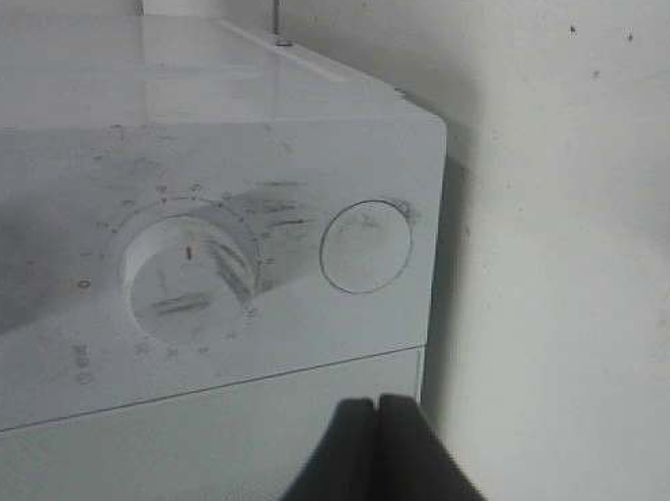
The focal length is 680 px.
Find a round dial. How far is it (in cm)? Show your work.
Position in the image: (187, 274)
Edges: (121, 280), (255, 280)
Size in the image = 255 - 121 = 134 px
True size: about 3.7 cm
Depth = focal length * true size / size in the image = 680 * 3.7 / 134 = 18.8 cm
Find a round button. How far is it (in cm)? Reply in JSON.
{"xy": [368, 240], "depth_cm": 23.5}
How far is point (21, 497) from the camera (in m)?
0.220
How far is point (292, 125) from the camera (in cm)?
20.7
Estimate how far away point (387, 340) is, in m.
0.257
